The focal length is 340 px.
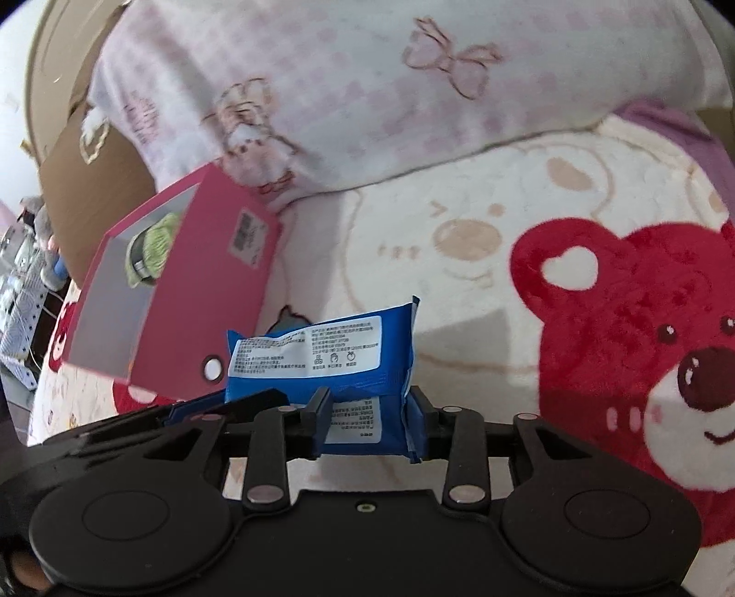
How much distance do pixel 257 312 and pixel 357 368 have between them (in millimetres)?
192

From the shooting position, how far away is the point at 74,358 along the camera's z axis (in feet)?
1.124

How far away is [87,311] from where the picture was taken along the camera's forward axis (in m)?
0.367

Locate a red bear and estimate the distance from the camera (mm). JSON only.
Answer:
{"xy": [643, 349], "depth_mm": 144}

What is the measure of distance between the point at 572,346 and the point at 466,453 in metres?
0.136

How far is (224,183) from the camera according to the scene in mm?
277

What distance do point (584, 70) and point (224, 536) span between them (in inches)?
12.06

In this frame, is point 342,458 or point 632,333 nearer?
point 632,333

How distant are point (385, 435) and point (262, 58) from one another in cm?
32.8

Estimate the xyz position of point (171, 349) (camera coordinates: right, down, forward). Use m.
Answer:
(-0.147, 0.024, 0.229)

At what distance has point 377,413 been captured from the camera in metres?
0.140

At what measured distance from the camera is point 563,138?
0.217 meters

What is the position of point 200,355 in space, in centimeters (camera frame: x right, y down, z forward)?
(-13.3, 3.0, 25.3)

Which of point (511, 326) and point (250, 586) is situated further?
point (511, 326)

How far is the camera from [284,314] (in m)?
0.295

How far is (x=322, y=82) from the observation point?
0.794 ft

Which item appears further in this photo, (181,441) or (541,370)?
(541,370)

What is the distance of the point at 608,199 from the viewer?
0.608 ft
